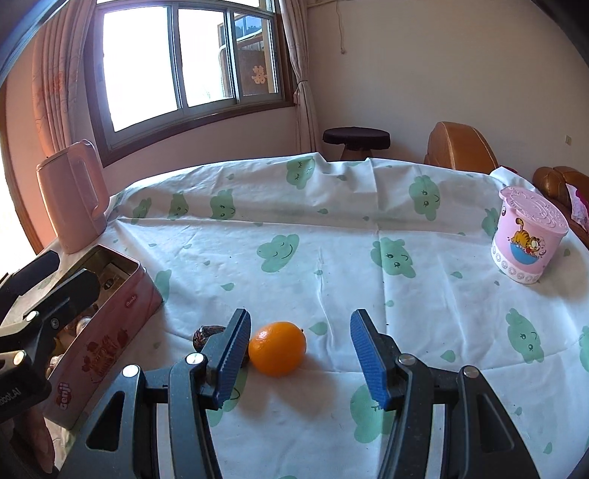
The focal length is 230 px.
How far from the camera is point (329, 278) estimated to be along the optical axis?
0.211 m

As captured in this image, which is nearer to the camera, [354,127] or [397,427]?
[397,427]

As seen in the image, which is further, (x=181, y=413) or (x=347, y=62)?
(x=347, y=62)

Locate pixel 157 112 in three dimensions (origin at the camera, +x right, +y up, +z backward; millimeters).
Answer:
(-839, 797, -1075)

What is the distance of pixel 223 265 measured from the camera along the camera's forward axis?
0.244m

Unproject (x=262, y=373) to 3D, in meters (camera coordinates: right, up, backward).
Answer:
(-0.023, -0.093, -0.141)

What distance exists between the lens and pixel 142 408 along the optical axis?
0.154ft

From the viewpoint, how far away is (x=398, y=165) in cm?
29.6

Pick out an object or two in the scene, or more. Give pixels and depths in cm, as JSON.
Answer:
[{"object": "clouded tablecloth", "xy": [334, 266], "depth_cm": 22.5}]

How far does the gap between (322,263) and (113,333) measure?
0.713 feet

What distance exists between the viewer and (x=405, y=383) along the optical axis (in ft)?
0.202

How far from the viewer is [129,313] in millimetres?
166

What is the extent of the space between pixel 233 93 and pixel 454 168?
1.615m

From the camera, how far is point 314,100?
2143 millimetres

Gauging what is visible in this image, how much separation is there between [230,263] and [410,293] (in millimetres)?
185

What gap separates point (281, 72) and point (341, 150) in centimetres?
99.7

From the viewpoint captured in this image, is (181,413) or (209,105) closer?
(181,413)

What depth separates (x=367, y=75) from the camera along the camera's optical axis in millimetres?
1766
